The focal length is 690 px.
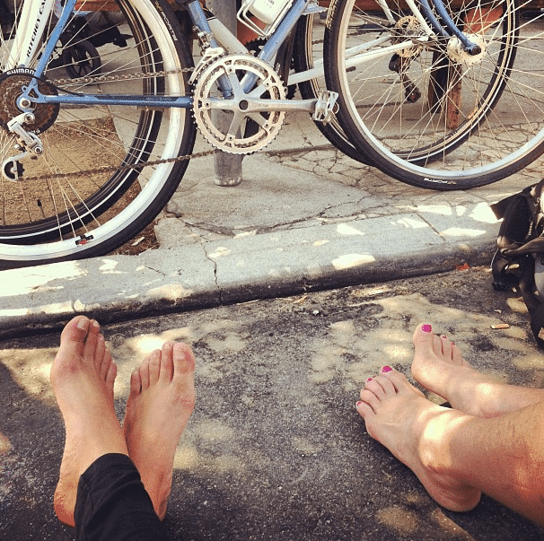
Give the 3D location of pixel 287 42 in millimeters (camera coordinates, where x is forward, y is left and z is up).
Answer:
(2850, -65, 943)

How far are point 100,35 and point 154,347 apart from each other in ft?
10.1

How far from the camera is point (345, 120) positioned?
294cm

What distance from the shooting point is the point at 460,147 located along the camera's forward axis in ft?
12.5

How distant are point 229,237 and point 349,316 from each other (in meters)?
0.69

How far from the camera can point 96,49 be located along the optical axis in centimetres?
530

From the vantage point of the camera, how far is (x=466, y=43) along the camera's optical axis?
2.95 m

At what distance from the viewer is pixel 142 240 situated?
9.96 feet

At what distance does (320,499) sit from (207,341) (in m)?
0.80

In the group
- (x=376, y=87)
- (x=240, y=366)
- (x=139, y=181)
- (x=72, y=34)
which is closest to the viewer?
(x=240, y=366)

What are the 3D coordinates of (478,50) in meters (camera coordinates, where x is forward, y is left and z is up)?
(2.96, -0.88, 0.94)

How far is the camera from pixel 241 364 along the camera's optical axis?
2297mm

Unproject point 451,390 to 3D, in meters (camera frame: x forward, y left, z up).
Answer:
(1.98, -0.52, -0.35)

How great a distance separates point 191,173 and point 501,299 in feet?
5.56

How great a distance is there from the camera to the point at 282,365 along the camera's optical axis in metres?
2.29

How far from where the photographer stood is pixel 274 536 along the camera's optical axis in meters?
1.70

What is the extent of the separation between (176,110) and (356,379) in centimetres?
127

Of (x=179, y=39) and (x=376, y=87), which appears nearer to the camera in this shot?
(x=179, y=39)

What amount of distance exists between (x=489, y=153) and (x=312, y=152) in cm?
96

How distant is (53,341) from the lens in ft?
8.09

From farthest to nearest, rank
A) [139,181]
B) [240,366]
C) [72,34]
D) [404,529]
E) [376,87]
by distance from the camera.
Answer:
[376,87] → [72,34] → [139,181] → [240,366] → [404,529]

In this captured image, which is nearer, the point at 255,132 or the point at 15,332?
the point at 15,332
